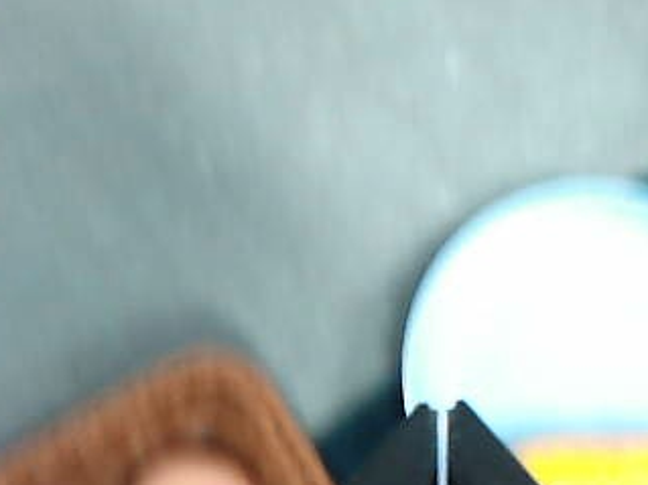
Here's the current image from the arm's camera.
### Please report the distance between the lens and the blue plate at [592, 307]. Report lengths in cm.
~48.2 centimeters

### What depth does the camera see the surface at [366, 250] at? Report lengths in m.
~0.510 meters

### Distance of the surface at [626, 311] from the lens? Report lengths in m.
~0.480 meters

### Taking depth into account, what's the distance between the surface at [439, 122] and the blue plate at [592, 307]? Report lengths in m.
~0.143 meters

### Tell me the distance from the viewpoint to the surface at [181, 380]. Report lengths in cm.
~42.2 centimeters

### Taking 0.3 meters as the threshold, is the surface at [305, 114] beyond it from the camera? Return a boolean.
true

